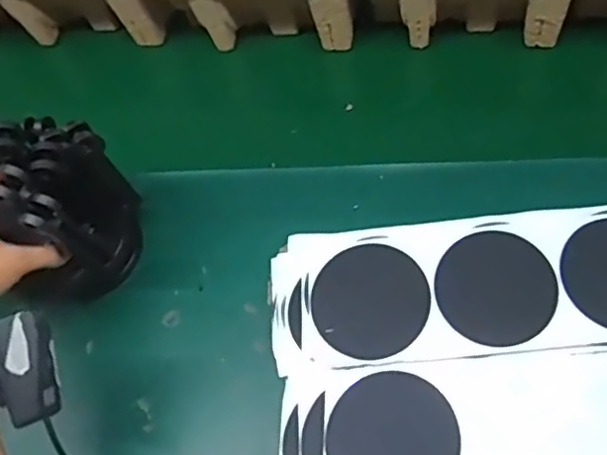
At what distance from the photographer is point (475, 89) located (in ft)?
2.424

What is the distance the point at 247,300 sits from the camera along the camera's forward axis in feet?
1.845

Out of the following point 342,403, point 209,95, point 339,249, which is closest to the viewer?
point 342,403

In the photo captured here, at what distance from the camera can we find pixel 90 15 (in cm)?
74.9

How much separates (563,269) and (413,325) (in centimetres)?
12.8

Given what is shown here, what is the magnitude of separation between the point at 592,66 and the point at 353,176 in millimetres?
314

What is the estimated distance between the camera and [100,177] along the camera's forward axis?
53.9 centimetres

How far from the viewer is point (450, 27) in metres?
0.682

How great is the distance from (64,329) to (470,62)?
52.1 centimetres

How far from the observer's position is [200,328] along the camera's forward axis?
55.9 cm

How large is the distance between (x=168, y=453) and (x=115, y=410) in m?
0.057

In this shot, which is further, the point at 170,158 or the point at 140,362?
the point at 170,158

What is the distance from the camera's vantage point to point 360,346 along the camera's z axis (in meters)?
0.483

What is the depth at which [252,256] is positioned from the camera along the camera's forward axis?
58.2 centimetres

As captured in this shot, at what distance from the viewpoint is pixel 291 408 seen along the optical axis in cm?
47.5

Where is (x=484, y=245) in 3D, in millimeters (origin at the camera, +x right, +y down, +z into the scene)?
(150, 14, 493)

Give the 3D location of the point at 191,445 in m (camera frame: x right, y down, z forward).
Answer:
(-0.088, 0.176, 0.522)

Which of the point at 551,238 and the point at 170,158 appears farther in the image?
the point at 170,158

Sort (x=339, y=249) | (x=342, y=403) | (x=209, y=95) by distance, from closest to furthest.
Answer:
1. (x=342, y=403)
2. (x=339, y=249)
3. (x=209, y=95)

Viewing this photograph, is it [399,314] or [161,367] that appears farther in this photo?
[161,367]

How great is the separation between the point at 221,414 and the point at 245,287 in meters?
0.110

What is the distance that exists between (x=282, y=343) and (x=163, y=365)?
0.112 metres

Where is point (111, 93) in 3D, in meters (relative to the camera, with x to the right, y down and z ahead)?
(-0.256, -0.184, 0.854)
